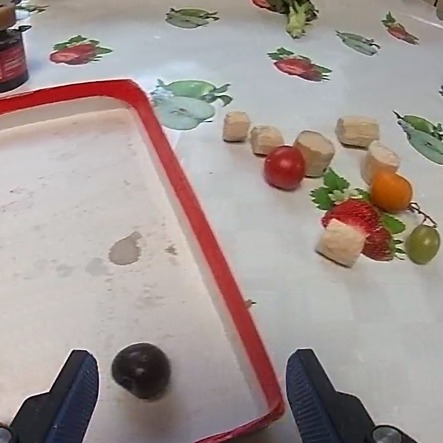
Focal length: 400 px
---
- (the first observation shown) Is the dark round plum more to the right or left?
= left
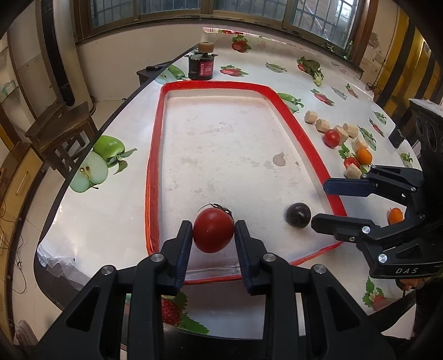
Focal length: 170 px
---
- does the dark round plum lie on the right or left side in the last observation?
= right
